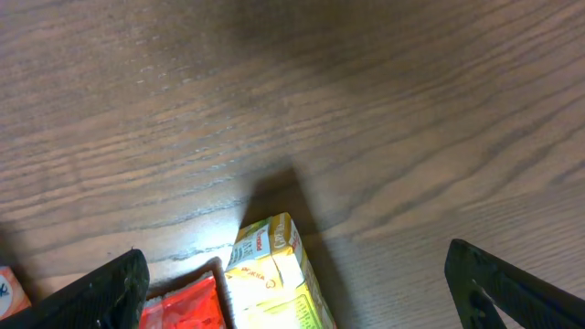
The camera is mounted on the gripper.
| the yellow-green juice carton at 273,265 range from camera | 5.9 in |
| the yellow-green juice carton at 273,265 distance from the surface at 373,284 | 4.0 in |
| distance to the surface at 373,284 minus distance to the surface at 274,314 | 2.4 in |
| the surface at 487,93 depth from viewpoint | 7.7 in |
| the surface at 106,230 z-depth | 7.9 in |
